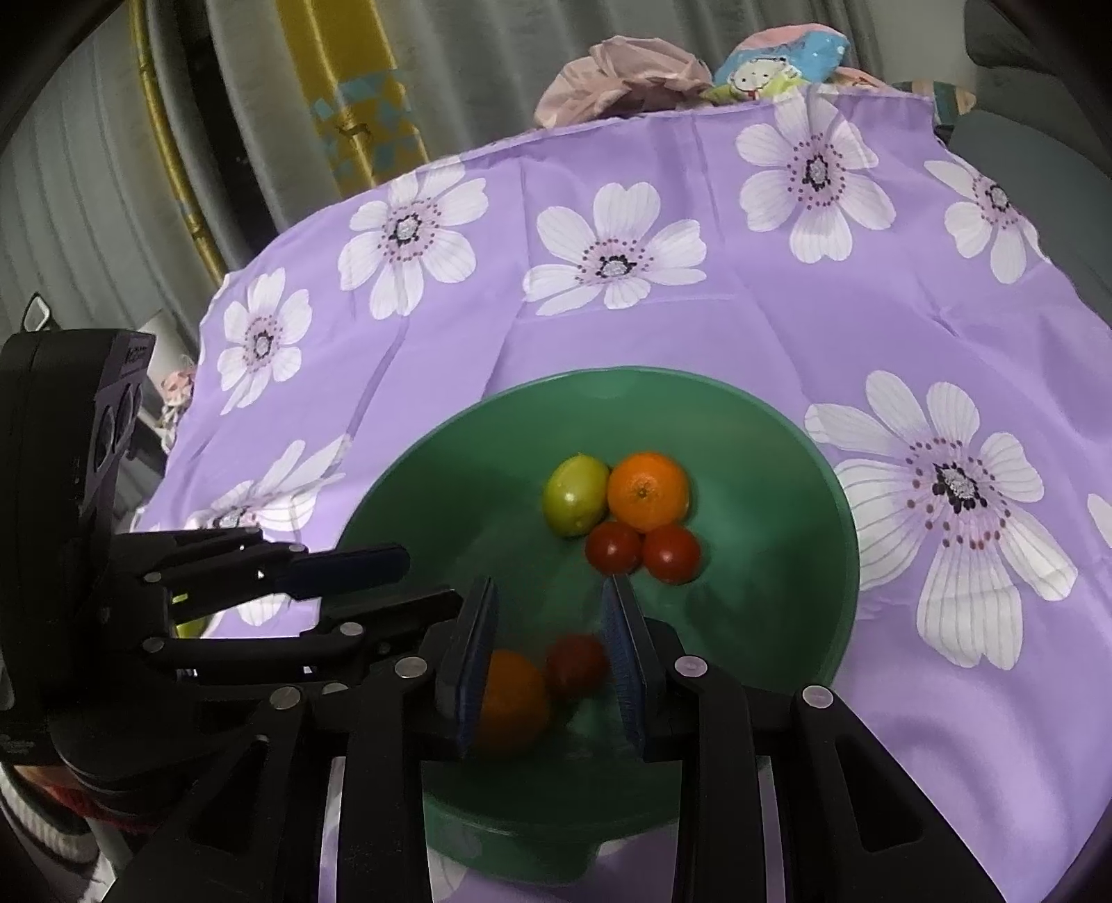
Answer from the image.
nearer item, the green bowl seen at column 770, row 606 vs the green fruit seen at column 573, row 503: the green bowl
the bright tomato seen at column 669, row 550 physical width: 2.7 cm
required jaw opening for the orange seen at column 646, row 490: 4.3 cm
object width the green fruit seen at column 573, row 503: 3.4 cm
